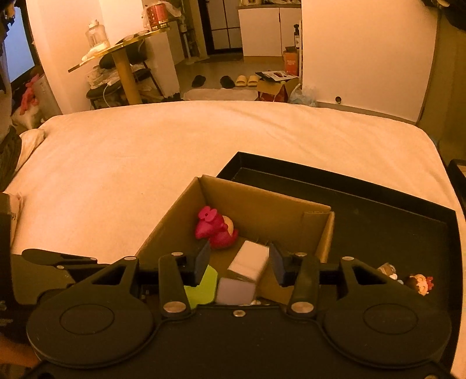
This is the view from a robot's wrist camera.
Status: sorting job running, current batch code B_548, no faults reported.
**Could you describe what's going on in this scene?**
A black gripper is positioned over an open cardboard box with a few colorful items inside. The box stands by a black tray on a broad, pale orange-tinted surface. Behind it is a room with footwear on the floor, a small table and some white cabinets.

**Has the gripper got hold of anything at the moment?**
No, nothing is held.

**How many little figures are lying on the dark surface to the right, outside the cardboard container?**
There are two little figures there.

**Distance of the lavender block near column 236, row 290 from the lens in cm? No need to be exact. Digits only.**
19

**I need the width of the white block near column 248, row 261. In cm, please. No need to be exact. Digits only.**
4

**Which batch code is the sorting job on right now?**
Batch code B_548.

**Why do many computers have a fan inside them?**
The fan moves air through the computer to keep its parts from overheating.

**distance camera the black tray near column 379, row 218
In cm, please. No need to be exact. Digits only.**
28

**What's the z-distance of the white block near column 248, row 261 from the camera in cm? No need to be exact. Digits only.**
24

